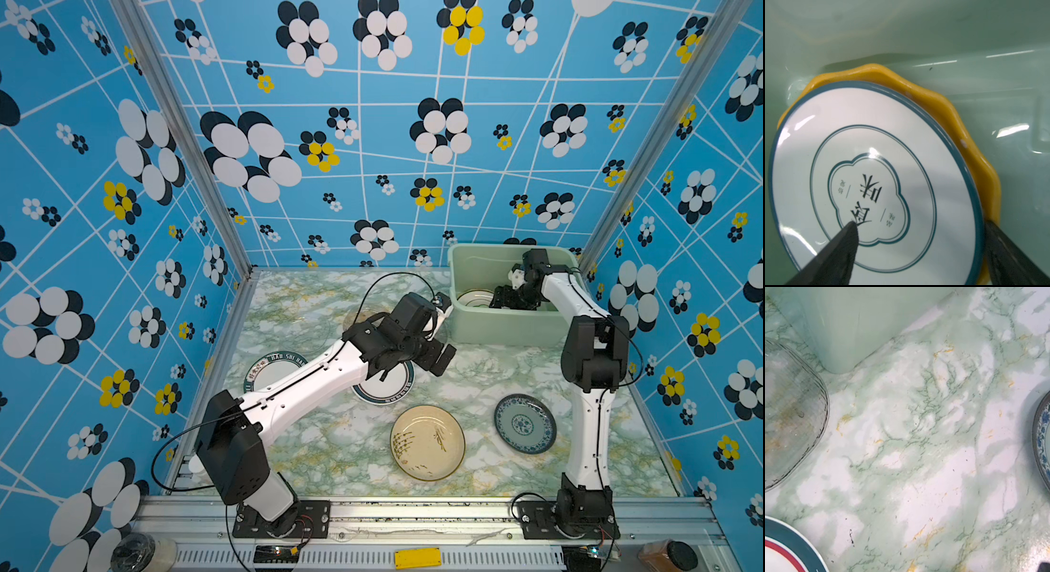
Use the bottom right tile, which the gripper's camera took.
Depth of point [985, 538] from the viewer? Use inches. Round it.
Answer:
12 in.
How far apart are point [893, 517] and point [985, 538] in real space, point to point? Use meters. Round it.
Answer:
I'd say 0.09 m.
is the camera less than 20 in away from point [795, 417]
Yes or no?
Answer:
Yes.
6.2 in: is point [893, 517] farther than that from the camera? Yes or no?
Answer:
Yes.
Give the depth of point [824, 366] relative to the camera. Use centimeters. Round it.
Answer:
Around 32 cm.
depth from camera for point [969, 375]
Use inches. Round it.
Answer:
Close to 14 in.
